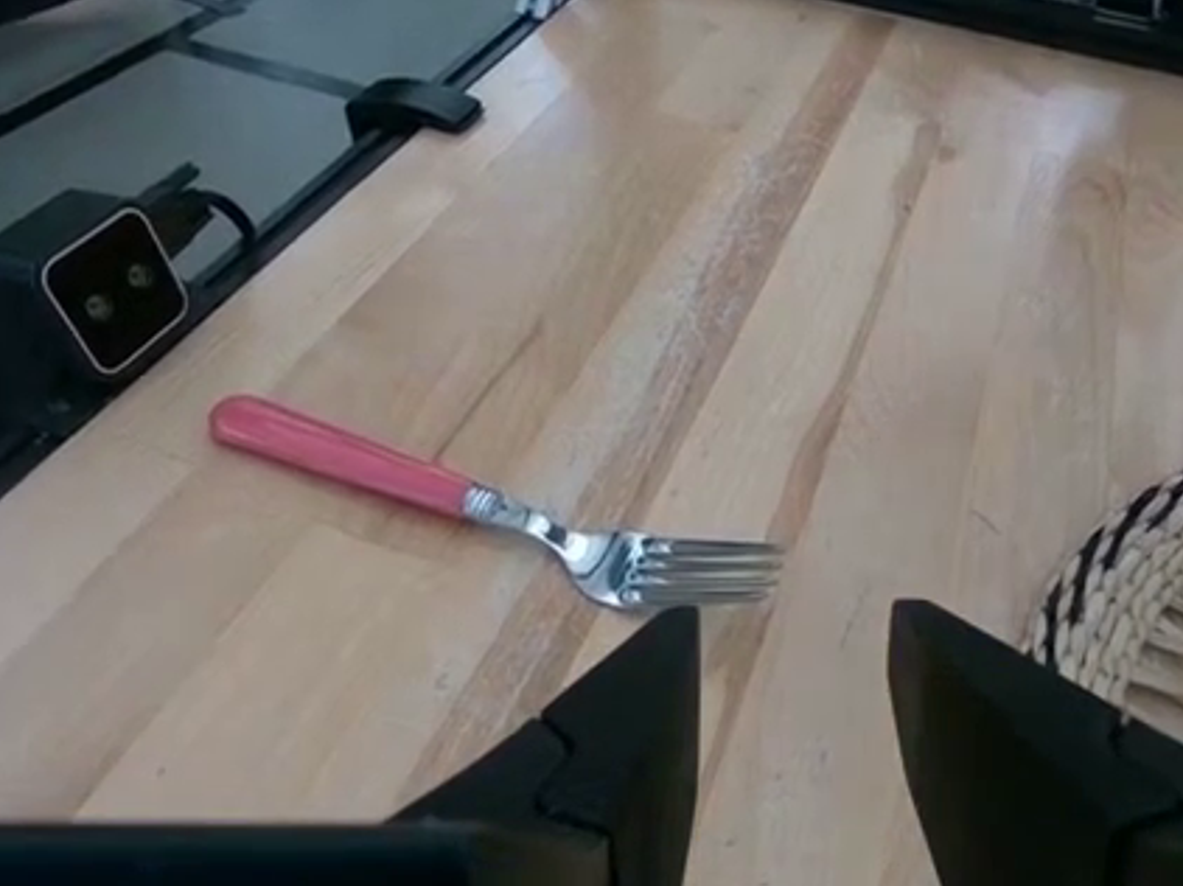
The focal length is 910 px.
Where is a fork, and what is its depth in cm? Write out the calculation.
Pixel: (634, 570)
Edge pixels: (215, 439), (762, 596)
Span in pixels = √((762 − 215)² + (596 − 439)²) = 569 px
True span ≈ 18.2 cm
Distance from the camera = focal length × true span ÷ span in pixels = 910 × 18.2 ÷ 569 = 29.1 cm
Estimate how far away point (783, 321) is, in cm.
35.2
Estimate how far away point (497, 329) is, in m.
0.34
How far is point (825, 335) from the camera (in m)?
0.35
